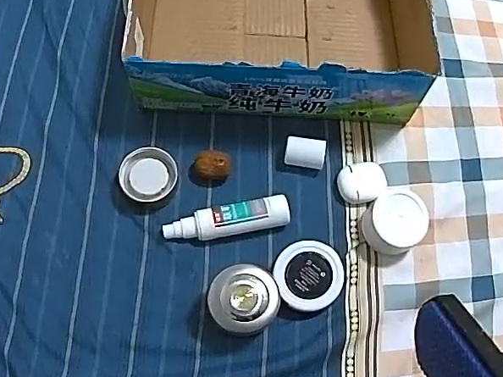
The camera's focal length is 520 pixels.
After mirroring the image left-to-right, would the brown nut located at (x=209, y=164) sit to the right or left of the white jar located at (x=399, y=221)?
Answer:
Right
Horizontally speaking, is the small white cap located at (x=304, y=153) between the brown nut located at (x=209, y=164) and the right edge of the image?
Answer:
Yes
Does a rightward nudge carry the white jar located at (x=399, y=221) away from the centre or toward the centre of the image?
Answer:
Away from the centre
